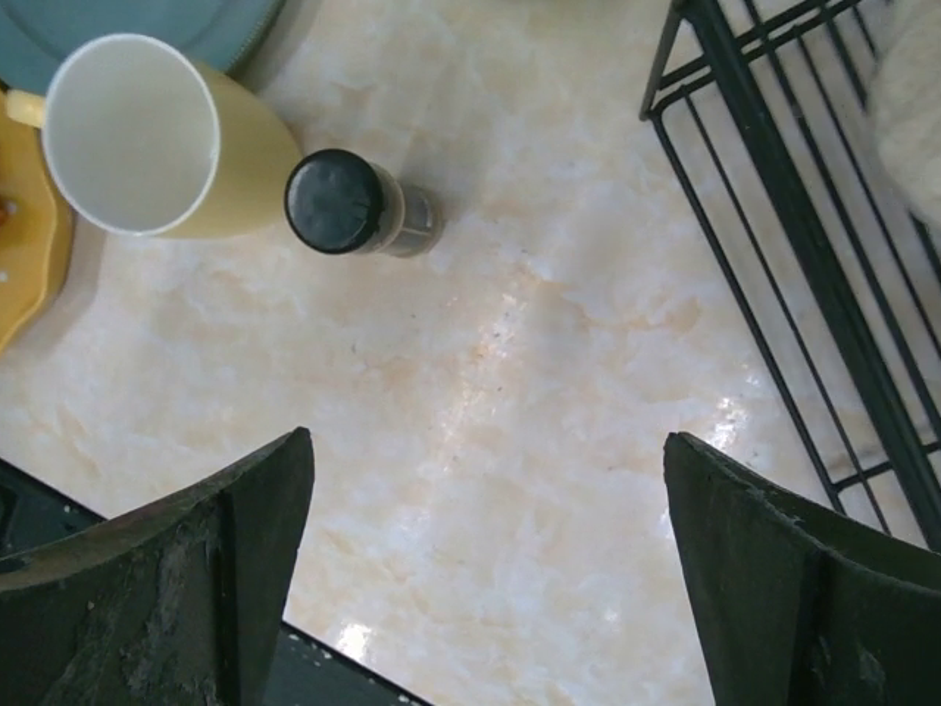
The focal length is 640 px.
Question: With col = 1 - int(2 * x / width), which index would the yellow cup at column 172, row 153 get, column 1 or column 0?
Answer: Column 1.

Question: Looking at this photo's reflection in a mirror, which side of the picture is the yellow plate at column 8, row 271 on, left or right?
Answer: Right.

